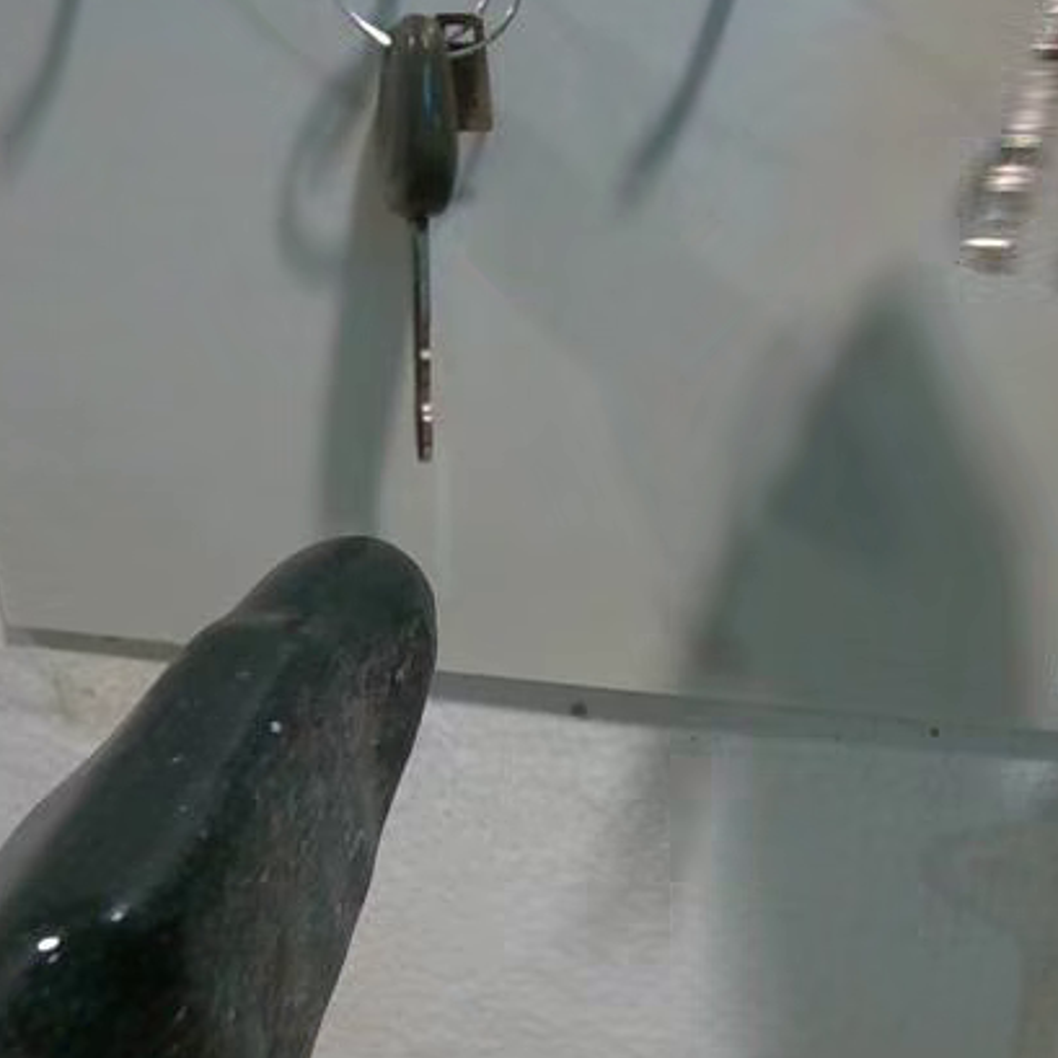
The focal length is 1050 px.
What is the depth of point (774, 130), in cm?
19.3
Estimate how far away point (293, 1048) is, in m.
0.072
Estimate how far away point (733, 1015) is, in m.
0.277
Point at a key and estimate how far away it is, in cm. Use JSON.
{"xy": [415, 94], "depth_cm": 18.2}
